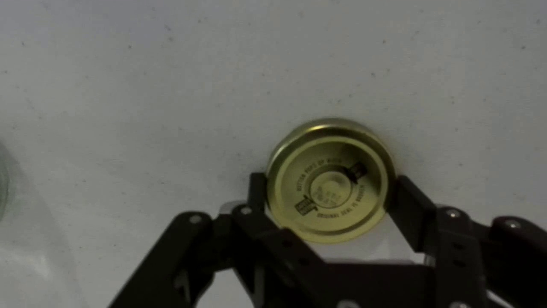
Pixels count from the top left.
How wide is the gold lid at (331, 169) from the gripper's point of view (centimeters)? Reply in plain English.
=> From the image, the width of the gold lid at (331, 169) is estimated at 6.0 cm.
How far is the gold lid at (331, 169) from where the picture was taken (centimeters)? Reply in plain English.
=> The gold lid at (331, 169) has a depth from the camera of 14.9 cm.
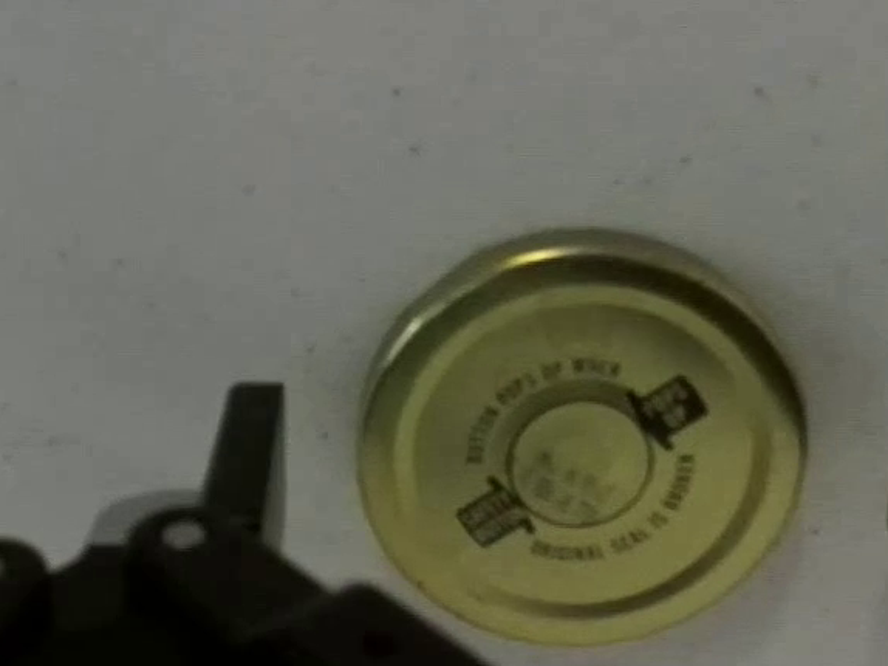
How far is the gold lid at (585, 401) from where the picture was taken (centimeters)? Reply in plain English.
=> The gold lid at (585, 401) has a depth from the camera of 15.7 cm.
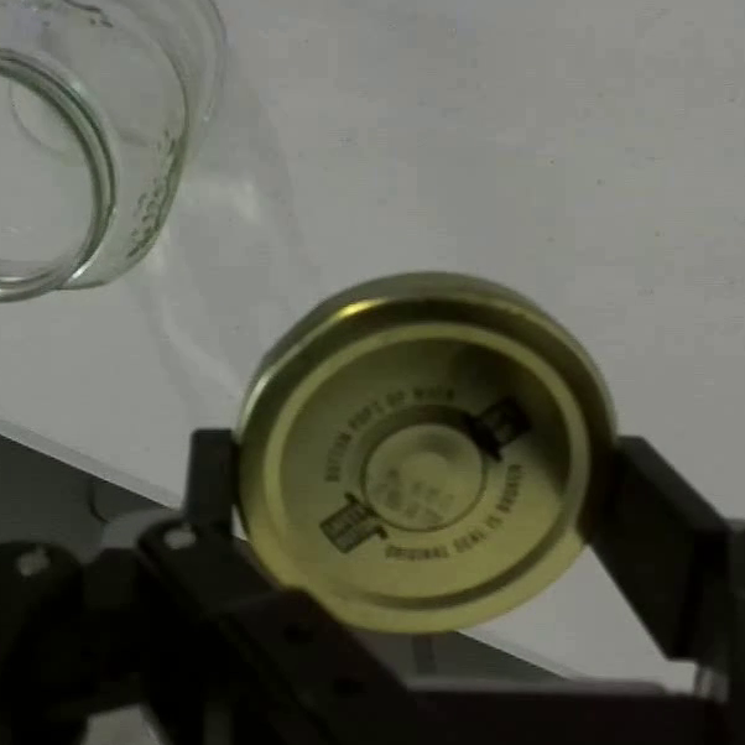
How far is the jar at (36, 203) from where the picture was taken (centimeters)? Reply in plain English.
=> The jar at (36, 203) has a depth from the camera of 38.5 cm.
